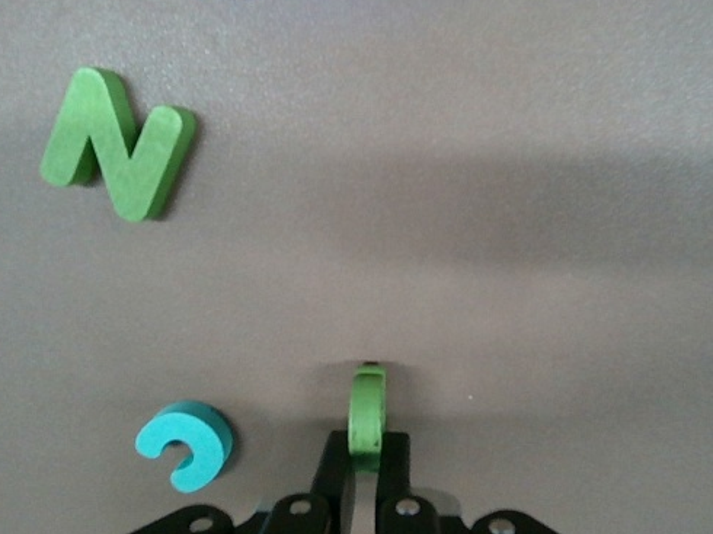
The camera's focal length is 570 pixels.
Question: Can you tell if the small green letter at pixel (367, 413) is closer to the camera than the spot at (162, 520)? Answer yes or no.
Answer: No

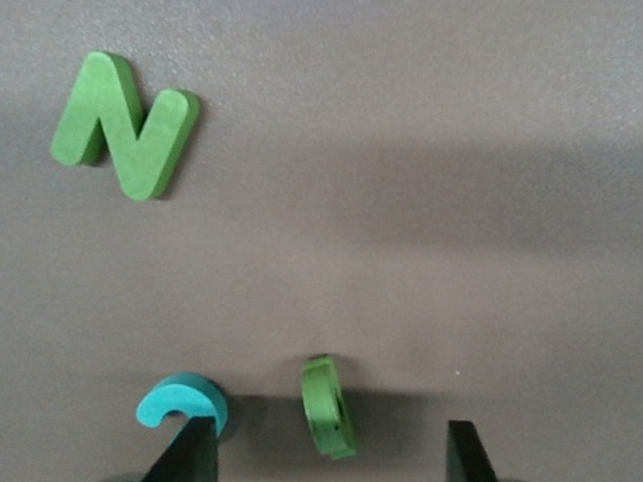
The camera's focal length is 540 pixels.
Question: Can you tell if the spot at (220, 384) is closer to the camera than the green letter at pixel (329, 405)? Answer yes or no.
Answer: No

